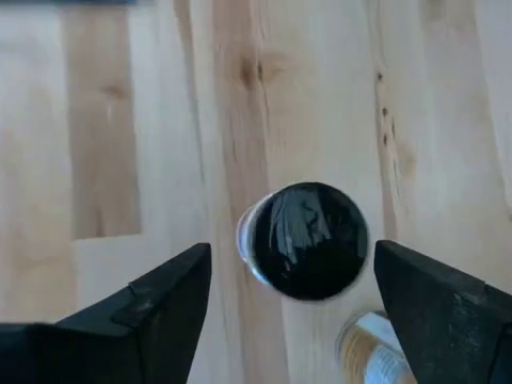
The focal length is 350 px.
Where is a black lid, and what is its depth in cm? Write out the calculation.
Location: (312, 235)
Edges: (305, 298), (316, 183)
Span in the image = sqrt((316 - 305)^2 + (298 - 183)^2) = 116 px
Physical span ≈ 4.2 cm
Depth = focal length * physical span / span in the image = 350 * 4.2 / 116 = 12.7 cm
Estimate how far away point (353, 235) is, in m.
0.128
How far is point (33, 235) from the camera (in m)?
0.221
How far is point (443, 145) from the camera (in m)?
0.258
